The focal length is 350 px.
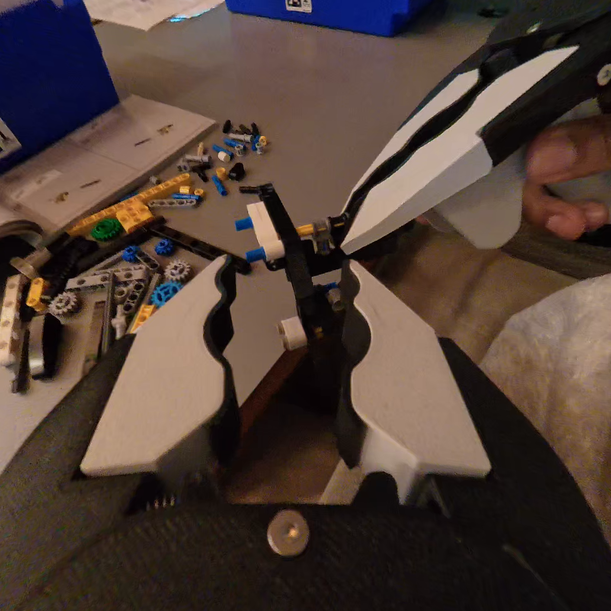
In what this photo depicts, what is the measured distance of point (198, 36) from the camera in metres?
0.459

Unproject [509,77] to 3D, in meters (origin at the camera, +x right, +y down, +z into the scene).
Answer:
(0.076, -0.086, 0.131)

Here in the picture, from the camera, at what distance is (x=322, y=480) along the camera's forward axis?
19.4 cm

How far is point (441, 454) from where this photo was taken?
66mm

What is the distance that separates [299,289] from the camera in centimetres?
14.0

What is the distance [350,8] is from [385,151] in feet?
1.227

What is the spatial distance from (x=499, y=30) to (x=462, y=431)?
0.611ft

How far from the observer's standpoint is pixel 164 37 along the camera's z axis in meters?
0.464

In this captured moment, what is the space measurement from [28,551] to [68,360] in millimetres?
183

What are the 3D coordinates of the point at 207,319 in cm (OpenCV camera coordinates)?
(-2.8, 0.4, 9.7)

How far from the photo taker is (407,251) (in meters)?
0.297

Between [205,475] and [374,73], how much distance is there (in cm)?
42.0

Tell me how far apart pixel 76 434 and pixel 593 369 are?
0.151 meters

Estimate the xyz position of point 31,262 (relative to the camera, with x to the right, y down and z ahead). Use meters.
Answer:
(-0.195, -0.031, 0.241)

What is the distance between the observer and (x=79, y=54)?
31.0 cm

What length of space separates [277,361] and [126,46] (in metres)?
0.516

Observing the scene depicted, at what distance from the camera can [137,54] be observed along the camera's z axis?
441 millimetres

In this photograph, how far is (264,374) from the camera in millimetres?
192
